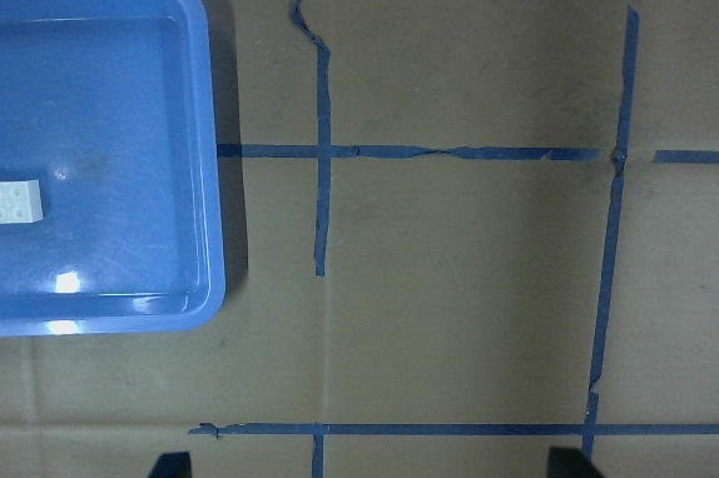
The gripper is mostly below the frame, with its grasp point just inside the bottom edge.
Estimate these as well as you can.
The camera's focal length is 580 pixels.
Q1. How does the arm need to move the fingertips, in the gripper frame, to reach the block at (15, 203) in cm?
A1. left: 25 / up: 6 / forward: 29

